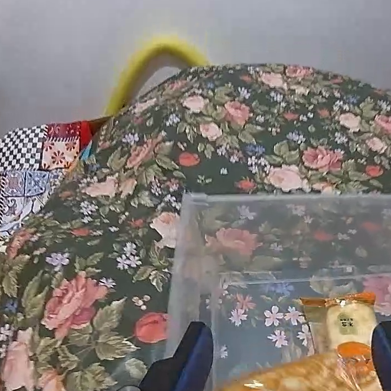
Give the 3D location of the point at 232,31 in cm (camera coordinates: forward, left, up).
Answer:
(130.9, -11.1, 69.0)

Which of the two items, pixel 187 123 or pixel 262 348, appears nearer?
pixel 262 348

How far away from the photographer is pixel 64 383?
0.203 m

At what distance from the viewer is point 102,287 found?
26.0 cm

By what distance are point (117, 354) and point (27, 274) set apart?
148mm

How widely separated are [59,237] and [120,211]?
81 mm

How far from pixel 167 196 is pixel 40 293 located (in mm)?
175

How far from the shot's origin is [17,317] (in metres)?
0.267

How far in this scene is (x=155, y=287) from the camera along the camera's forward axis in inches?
10.19

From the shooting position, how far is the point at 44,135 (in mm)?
861

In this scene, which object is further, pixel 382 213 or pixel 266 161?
pixel 266 161

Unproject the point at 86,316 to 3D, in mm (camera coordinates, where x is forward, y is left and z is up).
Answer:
(239, 88, -87)

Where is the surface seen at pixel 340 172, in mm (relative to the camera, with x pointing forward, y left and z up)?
(437, -196, 35)

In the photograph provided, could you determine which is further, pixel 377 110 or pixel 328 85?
pixel 328 85

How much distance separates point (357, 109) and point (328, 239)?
41.8 cm

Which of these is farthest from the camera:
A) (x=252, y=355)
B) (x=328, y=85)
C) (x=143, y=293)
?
(x=328, y=85)

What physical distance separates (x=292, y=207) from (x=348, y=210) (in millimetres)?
40

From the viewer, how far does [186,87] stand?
24.31 inches

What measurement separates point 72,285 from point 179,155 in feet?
0.789

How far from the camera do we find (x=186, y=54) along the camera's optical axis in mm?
1358

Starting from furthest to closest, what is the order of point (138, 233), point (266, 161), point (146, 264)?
point (266, 161) > point (138, 233) > point (146, 264)

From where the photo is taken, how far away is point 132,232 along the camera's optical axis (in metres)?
0.328

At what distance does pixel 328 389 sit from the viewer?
5.28 inches
